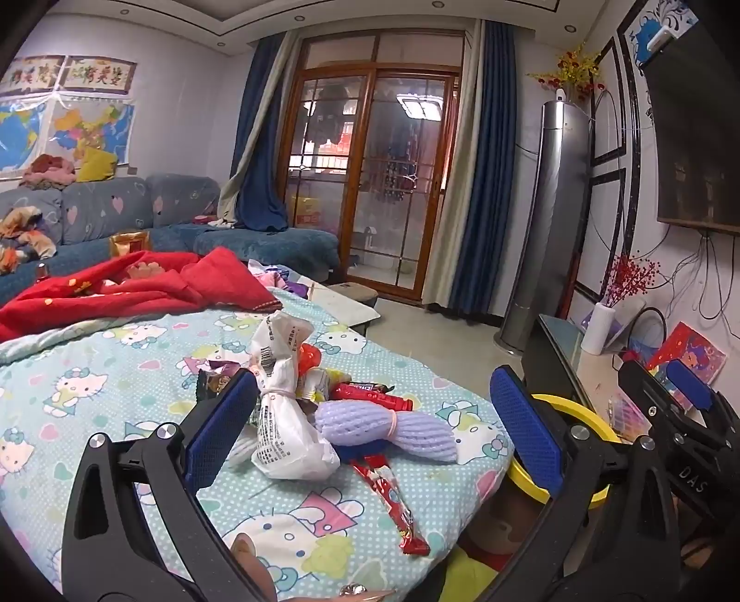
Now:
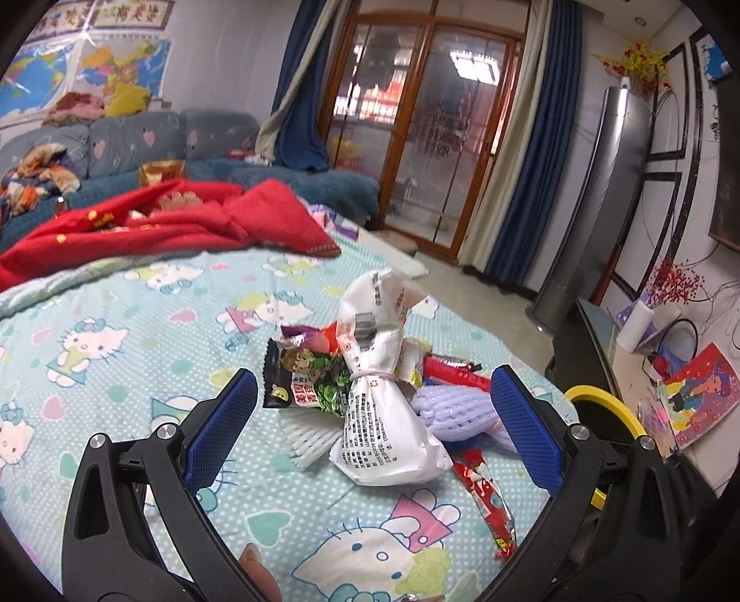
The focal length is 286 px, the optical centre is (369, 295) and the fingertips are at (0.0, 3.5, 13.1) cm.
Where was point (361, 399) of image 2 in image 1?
[265, 410]
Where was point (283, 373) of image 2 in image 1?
[210, 393]
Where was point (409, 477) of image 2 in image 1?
[300, 468]
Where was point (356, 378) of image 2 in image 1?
[262, 396]
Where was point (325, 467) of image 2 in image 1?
[250, 469]
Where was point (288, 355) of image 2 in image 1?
[213, 381]
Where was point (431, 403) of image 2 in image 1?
[327, 414]
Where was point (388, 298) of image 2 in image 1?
[280, 334]
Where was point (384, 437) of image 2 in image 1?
[278, 436]
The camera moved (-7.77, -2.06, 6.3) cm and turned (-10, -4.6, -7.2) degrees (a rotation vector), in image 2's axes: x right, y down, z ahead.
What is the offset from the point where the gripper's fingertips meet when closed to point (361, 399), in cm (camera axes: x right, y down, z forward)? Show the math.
Same point in image 1: (265, 410)
Lens distortion: too large to triangulate
Estimated depth ≈ 18.1 cm
Right of the camera ≈ -0.5 cm
Down from the camera ≈ 7.0 cm
From the fingertips = (right, down, depth) − fingertips = (-0.5, 7.0, 18.1) − (0.0, 3.5, 13.1) = (-0.5, 3.5, 5.0) cm
If I closed now, would that point be between the fingertips? no
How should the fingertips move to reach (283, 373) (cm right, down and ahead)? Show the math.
Same point in image 1: (210, 393)
Lens distortion: too large to triangulate
Estimated depth ≈ 18.0 cm
Right of the camera ≈ -5.7 cm
Down from the camera ≈ 5.2 cm
From the fingertips = (right, down, depth) − fingertips = (-5.7, 5.2, 18.0) − (0.0, 3.5, 13.1) = (-5.7, 1.7, 4.9) cm
If I closed now, would that point be between the fingertips? no
